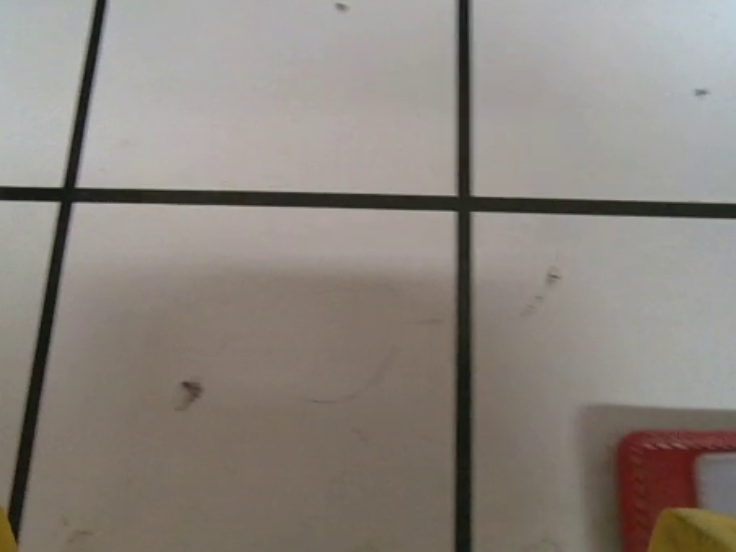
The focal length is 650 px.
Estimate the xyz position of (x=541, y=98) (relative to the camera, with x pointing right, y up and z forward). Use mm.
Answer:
(43, 44, 167)

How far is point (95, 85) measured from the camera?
0.554ft

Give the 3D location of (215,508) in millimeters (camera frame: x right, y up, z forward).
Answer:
(-33, -51, 137)

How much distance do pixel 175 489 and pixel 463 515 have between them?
0.063m

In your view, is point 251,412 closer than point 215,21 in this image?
Yes

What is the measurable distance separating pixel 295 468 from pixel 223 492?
0.055ft

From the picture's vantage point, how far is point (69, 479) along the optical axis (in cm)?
13.9

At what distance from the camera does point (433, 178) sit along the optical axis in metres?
0.160

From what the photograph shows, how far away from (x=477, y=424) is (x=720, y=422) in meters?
0.052

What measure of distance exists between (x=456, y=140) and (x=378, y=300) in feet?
0.149

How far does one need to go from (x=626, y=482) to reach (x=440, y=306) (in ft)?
0.176

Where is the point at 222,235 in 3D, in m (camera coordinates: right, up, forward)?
(-0.036, 0.010, 0.156)

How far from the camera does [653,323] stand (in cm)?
14.9

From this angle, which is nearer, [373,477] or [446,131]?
[373,477]

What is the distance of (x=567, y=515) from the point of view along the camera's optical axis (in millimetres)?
137

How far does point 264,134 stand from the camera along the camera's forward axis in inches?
6.47

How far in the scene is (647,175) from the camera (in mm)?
160

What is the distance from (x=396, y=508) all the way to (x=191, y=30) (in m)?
0.134

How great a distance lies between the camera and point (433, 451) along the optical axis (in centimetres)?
14.1

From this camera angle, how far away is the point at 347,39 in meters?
0.172
